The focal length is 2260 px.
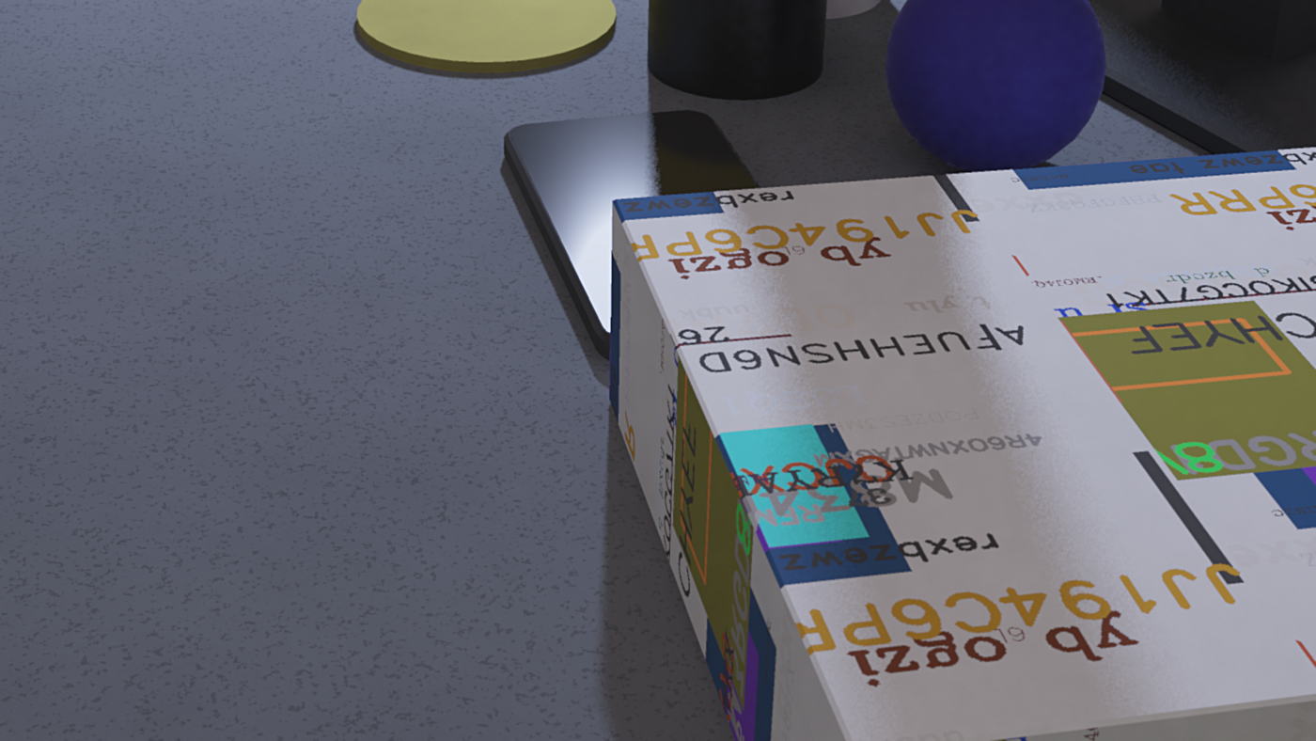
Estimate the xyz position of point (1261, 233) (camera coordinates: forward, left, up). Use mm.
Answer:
(540, -144, 33)

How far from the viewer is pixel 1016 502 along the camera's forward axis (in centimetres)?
43.9

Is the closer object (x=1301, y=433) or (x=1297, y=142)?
(x=1301, y=433)

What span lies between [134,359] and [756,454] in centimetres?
21.1

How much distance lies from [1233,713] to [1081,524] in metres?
0.057

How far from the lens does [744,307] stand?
503 millimetres

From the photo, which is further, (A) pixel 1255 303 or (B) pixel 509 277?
(B) pixel 509 277

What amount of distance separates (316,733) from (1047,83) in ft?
1.024

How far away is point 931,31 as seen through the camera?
666 millimetres

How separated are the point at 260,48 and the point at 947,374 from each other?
1.214ft

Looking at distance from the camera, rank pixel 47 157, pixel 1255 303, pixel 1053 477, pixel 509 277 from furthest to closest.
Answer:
pixel 47 157 > pixel 509 277 > pixel 1255 303 > pixel 1053 477

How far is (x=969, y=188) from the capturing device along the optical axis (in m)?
0.558

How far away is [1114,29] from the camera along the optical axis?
2.554 feet

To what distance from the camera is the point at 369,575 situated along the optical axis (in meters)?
0.512

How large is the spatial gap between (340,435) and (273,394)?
0.027 metres

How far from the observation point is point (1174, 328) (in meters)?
0.499

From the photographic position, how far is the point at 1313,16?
0.758 m

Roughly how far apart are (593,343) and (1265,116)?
253 mm

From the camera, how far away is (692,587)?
19.44 inches

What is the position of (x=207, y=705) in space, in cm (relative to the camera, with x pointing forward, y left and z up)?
(47.1, 9.4, -7.0)

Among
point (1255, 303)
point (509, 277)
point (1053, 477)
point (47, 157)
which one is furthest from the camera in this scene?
point (47, 157)

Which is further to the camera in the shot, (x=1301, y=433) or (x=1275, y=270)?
(x=1275, y=270)

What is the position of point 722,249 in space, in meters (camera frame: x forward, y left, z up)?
(0.527, -0.015, 0.028)
